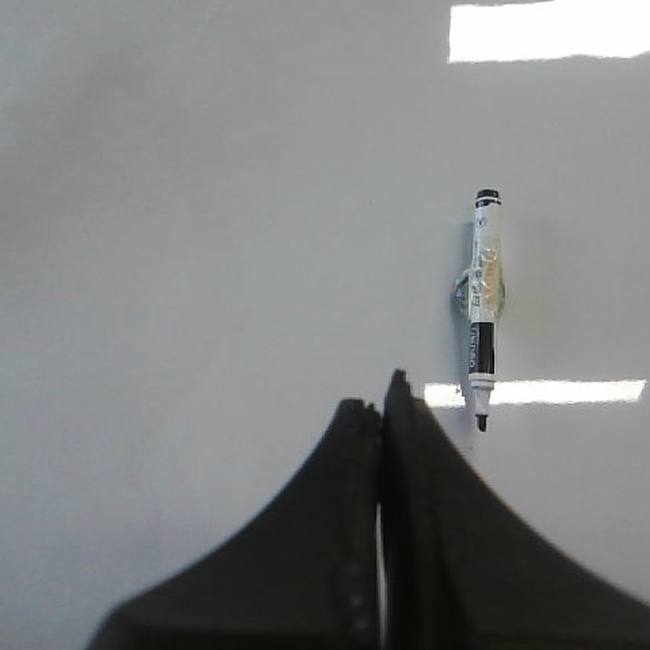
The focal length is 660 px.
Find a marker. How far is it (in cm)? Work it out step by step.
Location: (485, 271)
Edges: (485, 190), (485, 429)
Span in pixels = 429 - 190 = 239 px
True span ≈ 13.4 cm
Depth = focal length * true span / span in pixels = 660 * 13.4 / 239 = 37.0 cm
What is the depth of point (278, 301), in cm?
38.5
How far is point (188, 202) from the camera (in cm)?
39.9
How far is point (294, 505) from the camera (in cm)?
8.4
